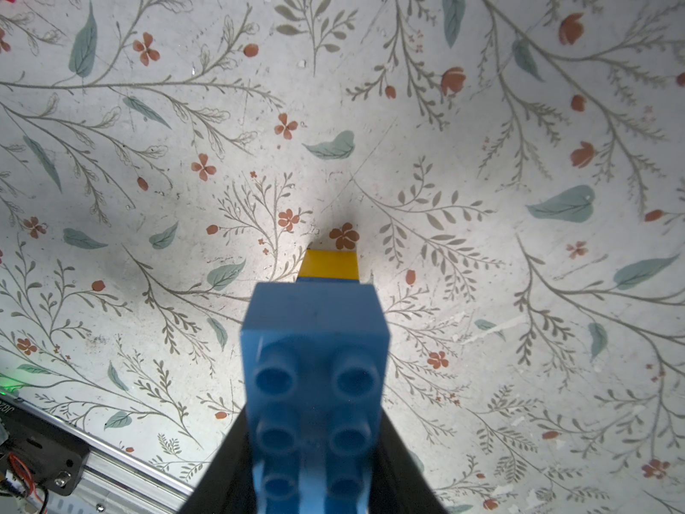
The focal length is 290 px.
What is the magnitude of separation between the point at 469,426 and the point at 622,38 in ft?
0.760

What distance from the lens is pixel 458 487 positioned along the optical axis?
0.250 metres

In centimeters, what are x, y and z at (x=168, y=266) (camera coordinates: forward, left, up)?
(18.9, 12.1, -0.6)

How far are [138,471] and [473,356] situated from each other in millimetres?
317

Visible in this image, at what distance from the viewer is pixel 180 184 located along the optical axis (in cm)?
17.0

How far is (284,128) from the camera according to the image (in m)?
0.159

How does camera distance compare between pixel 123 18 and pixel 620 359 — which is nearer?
pixel 123 18

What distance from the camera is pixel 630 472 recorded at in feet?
0.780

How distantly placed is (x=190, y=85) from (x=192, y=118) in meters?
0.016

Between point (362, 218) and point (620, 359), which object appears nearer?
point (362, 218)

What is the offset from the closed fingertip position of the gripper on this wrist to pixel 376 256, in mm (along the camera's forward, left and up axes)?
(88, -29, 50)

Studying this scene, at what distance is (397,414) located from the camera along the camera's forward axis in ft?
0.738

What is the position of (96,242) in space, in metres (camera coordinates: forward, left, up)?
(0.184, 0.171, 0.009)

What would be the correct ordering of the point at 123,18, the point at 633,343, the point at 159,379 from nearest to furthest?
the point at 123,18 < the point at 633,343 < the point at 159,379

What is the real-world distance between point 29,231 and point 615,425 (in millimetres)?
431

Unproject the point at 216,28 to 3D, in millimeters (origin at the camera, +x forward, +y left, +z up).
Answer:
(143, 66, 112)

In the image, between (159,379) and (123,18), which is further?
(159,379)

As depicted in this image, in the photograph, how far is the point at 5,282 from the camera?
0.643ft

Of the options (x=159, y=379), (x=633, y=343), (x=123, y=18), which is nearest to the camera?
(x=123, y=18)

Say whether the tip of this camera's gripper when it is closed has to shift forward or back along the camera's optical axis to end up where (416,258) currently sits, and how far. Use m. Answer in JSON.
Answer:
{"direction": "forward", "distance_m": 0.088}

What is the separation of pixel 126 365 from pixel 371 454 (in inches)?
9.34

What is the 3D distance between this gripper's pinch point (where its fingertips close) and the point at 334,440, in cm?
3.4

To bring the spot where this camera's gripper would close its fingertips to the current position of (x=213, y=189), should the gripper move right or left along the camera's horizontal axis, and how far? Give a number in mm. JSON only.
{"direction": "left", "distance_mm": 72}

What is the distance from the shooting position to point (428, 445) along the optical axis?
235mm

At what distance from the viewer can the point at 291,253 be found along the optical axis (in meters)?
0.184

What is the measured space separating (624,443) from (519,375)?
0.312 feet

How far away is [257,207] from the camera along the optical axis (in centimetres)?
17.4
